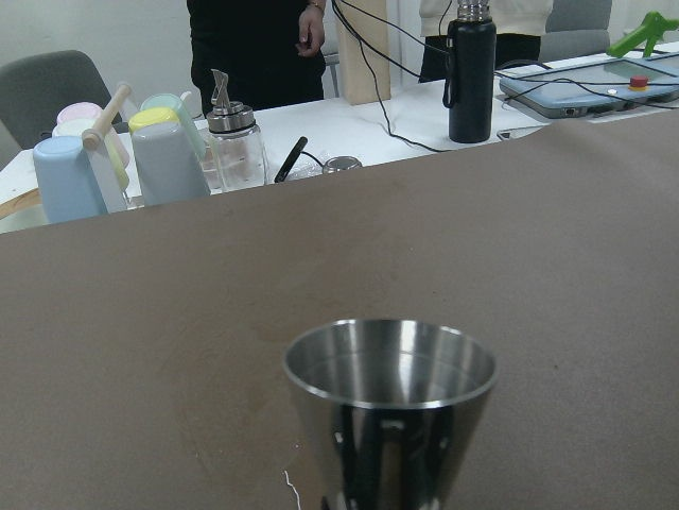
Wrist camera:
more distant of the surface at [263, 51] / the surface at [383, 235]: The surface at [263, 51].
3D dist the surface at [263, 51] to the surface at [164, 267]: 1.131 m.
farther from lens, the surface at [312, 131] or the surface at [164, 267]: The surface at [312, 131].
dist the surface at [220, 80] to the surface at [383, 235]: 0.256 m.
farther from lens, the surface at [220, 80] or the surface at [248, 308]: The surface at [220, 80].
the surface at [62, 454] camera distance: 0.253 m.
